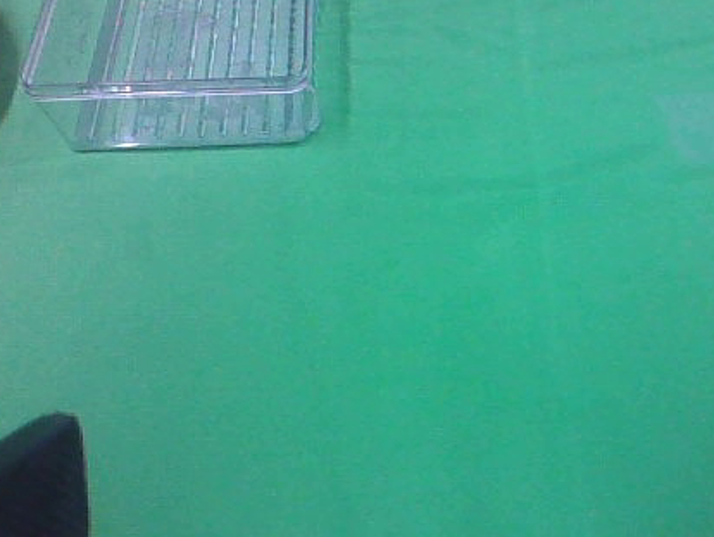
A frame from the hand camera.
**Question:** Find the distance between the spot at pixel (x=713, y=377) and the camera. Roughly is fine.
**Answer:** Its depth is about 14 in.

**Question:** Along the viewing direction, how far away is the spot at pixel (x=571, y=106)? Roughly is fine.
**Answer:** Estimated at 17 in.

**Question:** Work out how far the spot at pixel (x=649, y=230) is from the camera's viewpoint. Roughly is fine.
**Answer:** The spot at pixel (x=649, y=230) sits about 15 in away.

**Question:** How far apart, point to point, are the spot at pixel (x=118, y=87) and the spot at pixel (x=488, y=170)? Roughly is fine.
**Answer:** They're about 7 in apart.

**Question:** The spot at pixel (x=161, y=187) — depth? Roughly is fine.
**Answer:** That's 17 in.

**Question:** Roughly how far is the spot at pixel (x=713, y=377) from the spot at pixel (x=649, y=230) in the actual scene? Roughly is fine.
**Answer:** 3 in

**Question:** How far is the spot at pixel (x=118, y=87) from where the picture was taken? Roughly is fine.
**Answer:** The spot at pixel (x=118, y=87) sits about 16 in away.

